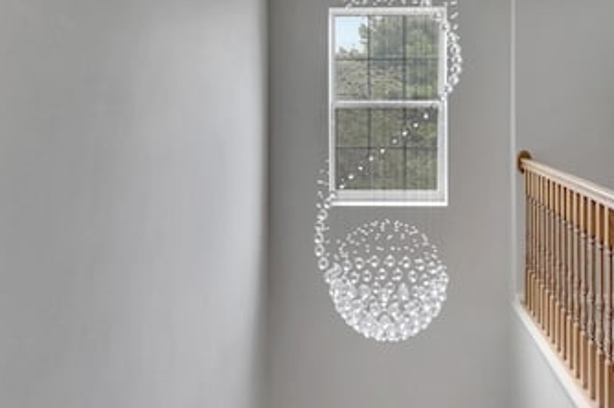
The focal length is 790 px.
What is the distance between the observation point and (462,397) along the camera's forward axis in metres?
5.54

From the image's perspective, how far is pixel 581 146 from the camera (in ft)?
17.0

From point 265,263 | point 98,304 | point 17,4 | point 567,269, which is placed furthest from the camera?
point 265,263

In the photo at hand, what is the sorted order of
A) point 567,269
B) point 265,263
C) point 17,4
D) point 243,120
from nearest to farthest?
1. point 17,4
2. point 567,269
3. point 243,120
4. point 265,263

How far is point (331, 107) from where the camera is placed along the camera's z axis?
566 centimetres

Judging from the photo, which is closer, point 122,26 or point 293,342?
point 122,26

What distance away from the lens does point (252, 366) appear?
5109mm

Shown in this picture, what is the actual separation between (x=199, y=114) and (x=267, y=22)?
2117mm

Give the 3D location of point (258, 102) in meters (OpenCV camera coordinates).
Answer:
(-0.31, -0.66, 5.25)

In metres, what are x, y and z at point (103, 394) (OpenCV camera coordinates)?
(-0.62, 0.59, 2.46)

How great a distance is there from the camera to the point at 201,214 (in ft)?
12.3

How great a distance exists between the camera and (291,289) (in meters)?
5.68

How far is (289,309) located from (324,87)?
5.27ft

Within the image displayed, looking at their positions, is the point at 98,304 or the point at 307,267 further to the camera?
the point at 307,267

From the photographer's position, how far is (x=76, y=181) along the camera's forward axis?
2255 mm

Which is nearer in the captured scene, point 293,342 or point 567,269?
point 567,269

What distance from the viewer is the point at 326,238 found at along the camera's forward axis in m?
5.63

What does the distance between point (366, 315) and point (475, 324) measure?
1439 mm

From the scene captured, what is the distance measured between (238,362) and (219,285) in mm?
719

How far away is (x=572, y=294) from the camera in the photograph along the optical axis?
356cm

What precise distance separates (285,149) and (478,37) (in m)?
1.56

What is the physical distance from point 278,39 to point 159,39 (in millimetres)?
2677

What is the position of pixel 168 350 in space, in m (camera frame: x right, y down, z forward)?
(-0.55, 0.58, 3.16)
